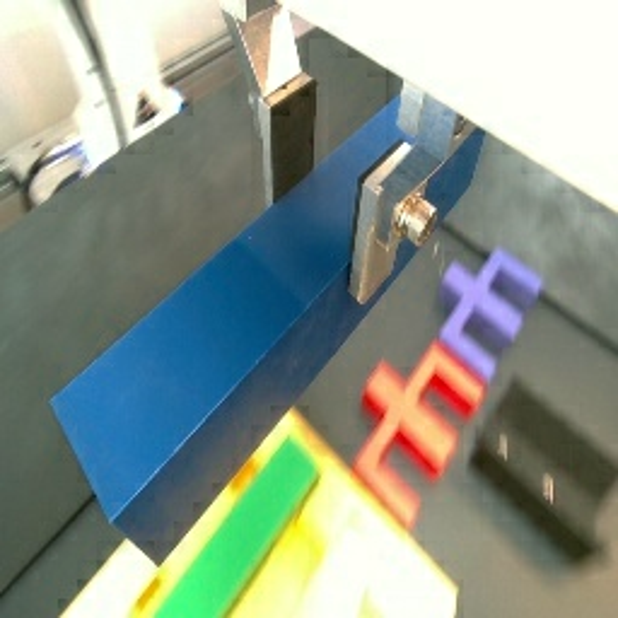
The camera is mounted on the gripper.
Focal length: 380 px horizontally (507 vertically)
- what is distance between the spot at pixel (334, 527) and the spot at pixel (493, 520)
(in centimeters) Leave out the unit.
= 17.8
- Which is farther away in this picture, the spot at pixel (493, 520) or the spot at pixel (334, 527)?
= spot at pixel (493, 520)
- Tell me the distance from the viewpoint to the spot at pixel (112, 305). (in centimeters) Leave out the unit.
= 39.2
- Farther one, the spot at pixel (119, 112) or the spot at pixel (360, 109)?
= spot at pixel (360, 109)
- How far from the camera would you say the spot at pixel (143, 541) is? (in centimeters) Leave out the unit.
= 12.0
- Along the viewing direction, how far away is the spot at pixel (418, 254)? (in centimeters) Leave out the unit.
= 55.7
